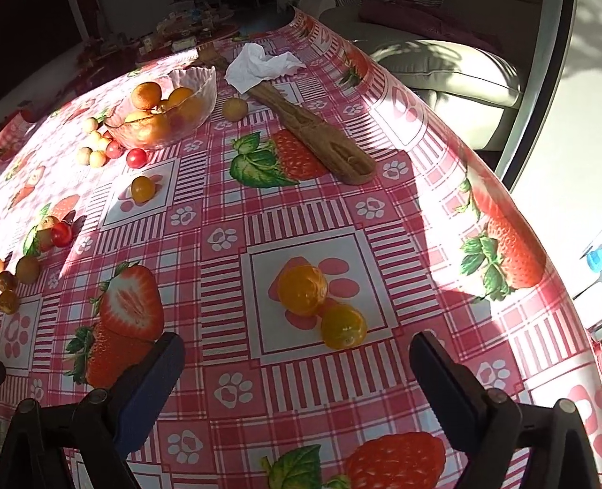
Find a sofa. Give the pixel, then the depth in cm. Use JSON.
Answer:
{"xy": [435, 61], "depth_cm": 49.3}

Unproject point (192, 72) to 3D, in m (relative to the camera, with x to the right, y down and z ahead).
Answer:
(-0.123, -0.199, 0.272)

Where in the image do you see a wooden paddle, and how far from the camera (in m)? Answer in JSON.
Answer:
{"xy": [313, 136], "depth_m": 0.219}

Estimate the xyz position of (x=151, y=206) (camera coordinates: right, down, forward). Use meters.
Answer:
(-0.116, -0.030, 0.203)

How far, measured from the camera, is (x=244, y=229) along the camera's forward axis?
0.181 m

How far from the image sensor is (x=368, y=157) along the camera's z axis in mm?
198

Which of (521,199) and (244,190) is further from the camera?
(521,199)

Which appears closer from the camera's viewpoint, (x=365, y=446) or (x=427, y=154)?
(x=365, y=446)

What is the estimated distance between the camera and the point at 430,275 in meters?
0.147

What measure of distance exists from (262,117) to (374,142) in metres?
0.114

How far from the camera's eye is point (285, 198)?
0.193 metres

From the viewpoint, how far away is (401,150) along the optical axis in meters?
0.199

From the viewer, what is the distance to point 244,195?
0.653ft

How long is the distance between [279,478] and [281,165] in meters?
0.201

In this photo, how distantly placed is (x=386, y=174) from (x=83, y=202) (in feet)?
0.903

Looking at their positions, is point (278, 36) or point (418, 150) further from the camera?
point (278, 36)

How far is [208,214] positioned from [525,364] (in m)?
0.213

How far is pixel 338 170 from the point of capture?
0.635ft

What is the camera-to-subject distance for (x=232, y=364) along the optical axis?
5.14 inches

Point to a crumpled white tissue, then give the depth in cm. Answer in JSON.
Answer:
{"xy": [264, 66], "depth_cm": 29.0}

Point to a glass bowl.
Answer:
(162, 111)
